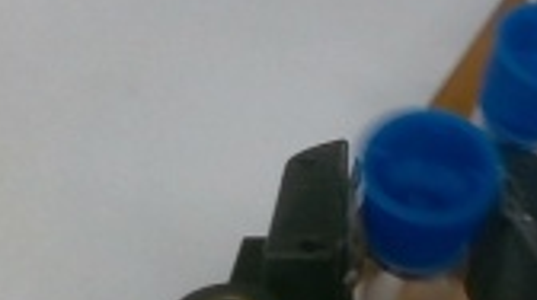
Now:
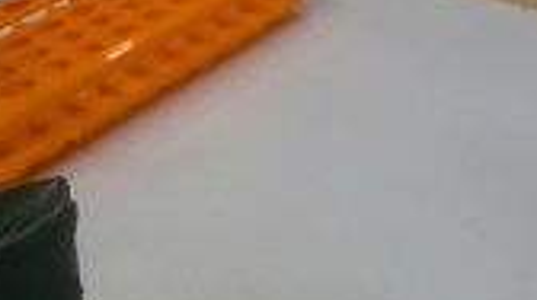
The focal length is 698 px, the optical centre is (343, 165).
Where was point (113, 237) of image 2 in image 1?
out of view
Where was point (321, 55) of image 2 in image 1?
out of view
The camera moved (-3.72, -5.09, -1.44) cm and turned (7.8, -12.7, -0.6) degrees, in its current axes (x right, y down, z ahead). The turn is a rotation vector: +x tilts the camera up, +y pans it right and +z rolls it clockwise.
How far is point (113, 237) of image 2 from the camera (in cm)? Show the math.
In image 1: out of view, so can't triangulate
Depth by eye ≈ 34.0 cm
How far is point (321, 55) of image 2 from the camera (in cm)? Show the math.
In image 1: out of view, so can't triangulate
Depth by eye ≈ 44.1 cm
